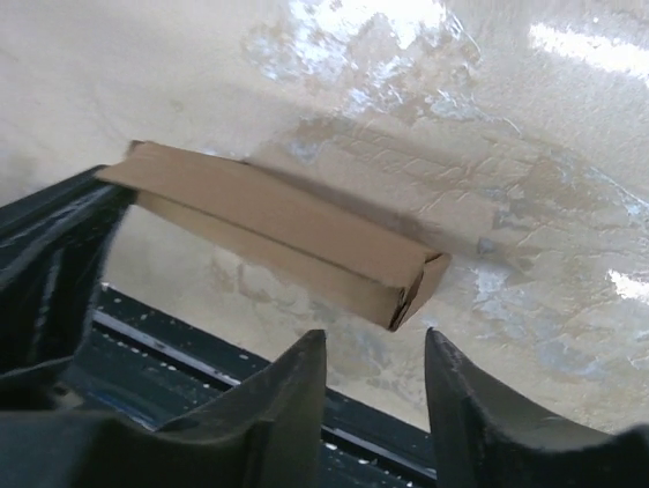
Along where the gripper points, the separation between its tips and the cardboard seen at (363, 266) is 1 inch.
